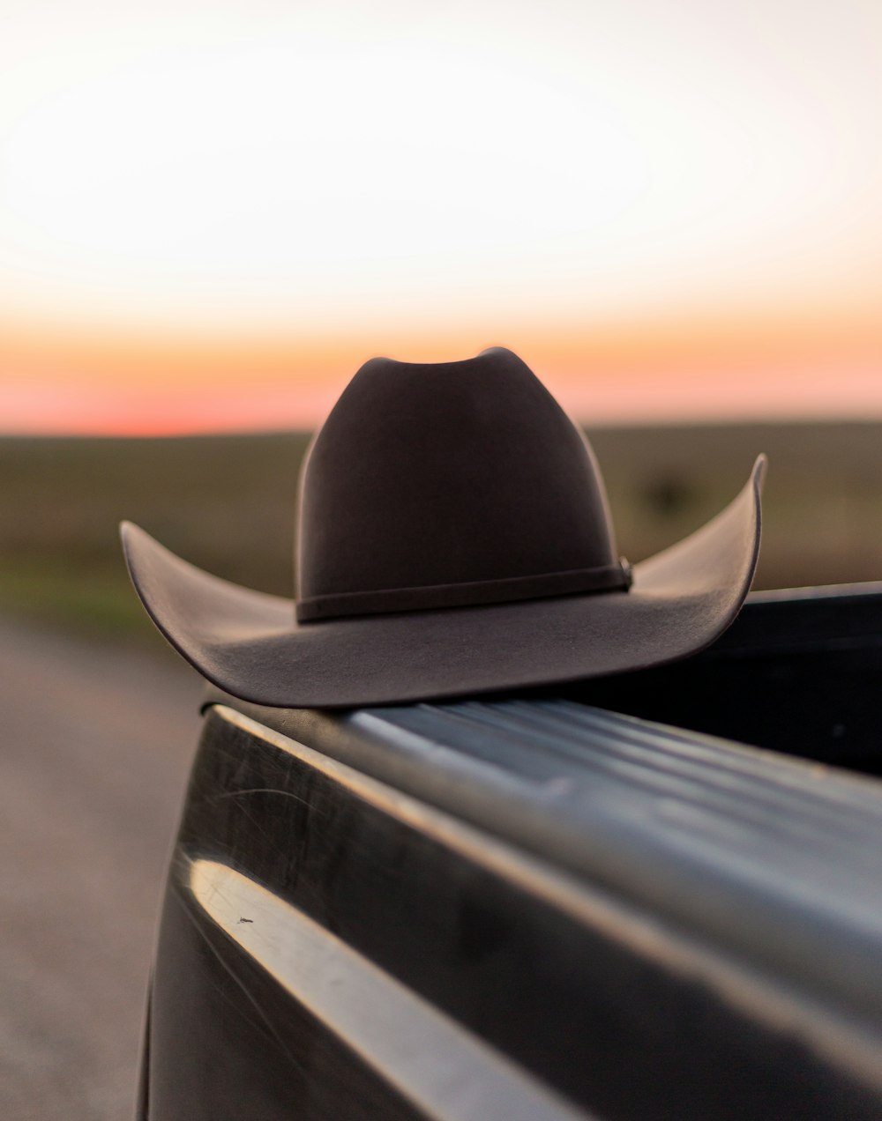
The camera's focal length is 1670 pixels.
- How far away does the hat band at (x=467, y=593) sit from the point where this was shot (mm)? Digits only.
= 850
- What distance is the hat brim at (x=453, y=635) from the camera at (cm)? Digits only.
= 79.8
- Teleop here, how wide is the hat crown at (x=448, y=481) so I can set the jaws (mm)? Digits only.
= 158
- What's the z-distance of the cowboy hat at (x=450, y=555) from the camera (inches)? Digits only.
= 34.1
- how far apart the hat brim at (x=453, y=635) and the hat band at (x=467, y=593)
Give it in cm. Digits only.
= 5.6
